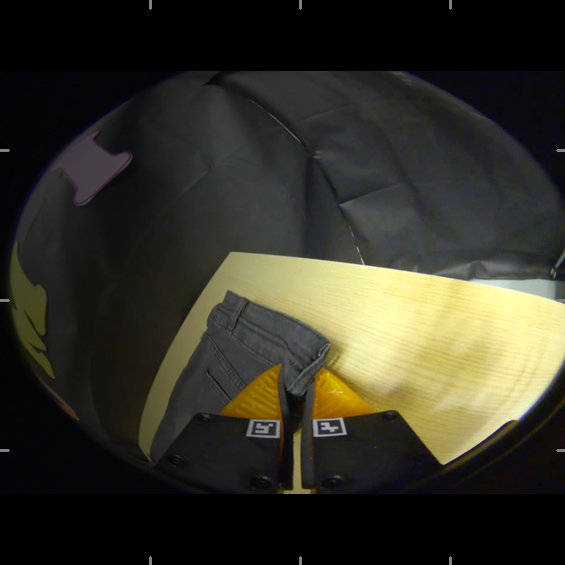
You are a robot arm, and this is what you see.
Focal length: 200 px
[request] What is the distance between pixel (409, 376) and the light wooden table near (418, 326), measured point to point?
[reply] Somewhere around 4.0 centimetres.
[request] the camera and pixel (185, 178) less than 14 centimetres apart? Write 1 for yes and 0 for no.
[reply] 0
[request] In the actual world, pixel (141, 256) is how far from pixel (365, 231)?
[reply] Straight line: 70.0 centimetres.
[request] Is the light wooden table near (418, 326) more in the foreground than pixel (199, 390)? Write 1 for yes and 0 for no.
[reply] 1
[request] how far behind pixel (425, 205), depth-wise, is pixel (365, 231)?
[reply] by 17.4 centimetres
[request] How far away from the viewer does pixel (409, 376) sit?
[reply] 9.1 centimetres, roughly.
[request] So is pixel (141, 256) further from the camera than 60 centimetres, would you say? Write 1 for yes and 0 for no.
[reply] 0
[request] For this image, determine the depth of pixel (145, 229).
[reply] Its depth is about 31.5 centimetres.
